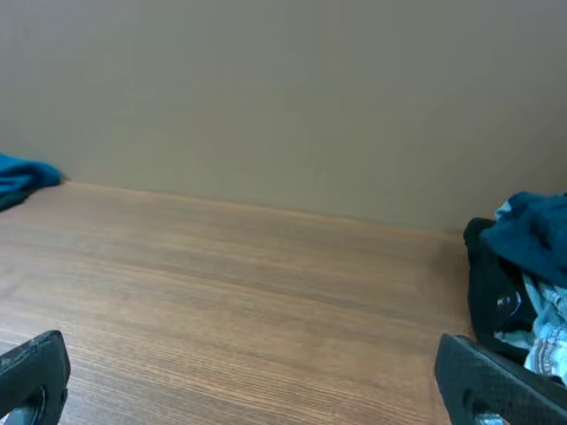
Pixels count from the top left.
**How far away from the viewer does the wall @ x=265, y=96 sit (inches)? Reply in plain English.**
The wall @ x=265, y=96 has a depth from the camera of 22.7 inches.

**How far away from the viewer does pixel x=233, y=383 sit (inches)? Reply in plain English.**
The z-distance from the camera to pixel x=233, y=383 is 12.6 inches.

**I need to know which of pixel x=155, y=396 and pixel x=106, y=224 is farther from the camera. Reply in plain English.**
Of pixel x=155, y=396 and pixel x=106, y=224, the one with the larger depth is pixel x=106, y=224.

